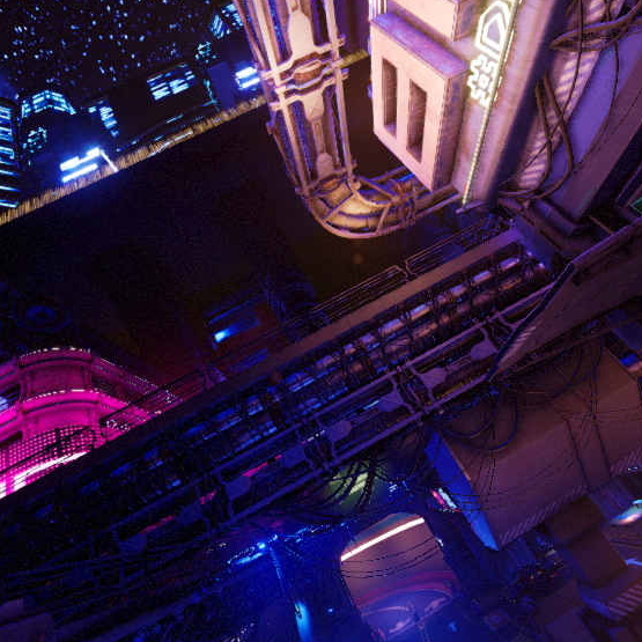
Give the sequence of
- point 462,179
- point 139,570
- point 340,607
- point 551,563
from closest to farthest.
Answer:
point 462,179, point 139,570, point 551,563, point 340,607

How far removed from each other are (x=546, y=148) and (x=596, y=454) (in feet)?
60.4

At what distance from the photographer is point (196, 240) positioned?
236ft

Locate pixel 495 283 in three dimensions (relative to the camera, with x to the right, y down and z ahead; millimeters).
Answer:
(8601, -1855, 18127)

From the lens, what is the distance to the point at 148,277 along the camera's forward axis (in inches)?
2635

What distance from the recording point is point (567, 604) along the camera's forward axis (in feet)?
94.1

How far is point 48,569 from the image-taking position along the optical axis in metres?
8.67

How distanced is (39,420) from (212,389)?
82.1ft

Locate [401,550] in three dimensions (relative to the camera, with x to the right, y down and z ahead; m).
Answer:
(13.99, 39.36, 65.05)

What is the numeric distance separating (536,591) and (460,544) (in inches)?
395

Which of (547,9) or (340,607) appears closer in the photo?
(547,9)

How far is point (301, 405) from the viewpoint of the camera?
58.5 feet

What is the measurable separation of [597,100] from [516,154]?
1.91 m

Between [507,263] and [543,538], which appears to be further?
[543,538]

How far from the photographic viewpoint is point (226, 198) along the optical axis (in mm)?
67033

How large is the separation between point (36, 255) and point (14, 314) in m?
34.4

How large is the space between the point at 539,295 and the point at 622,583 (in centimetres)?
1445

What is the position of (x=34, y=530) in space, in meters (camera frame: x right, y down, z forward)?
(-12.41, 9.02, 16.37)

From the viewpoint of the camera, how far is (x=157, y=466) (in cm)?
1691

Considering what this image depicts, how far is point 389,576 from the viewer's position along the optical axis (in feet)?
225

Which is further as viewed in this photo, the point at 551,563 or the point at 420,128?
the point at 551,563

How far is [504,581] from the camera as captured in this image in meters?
39.5

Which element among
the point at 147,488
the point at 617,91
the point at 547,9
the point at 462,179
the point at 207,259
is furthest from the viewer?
the point at 207,259
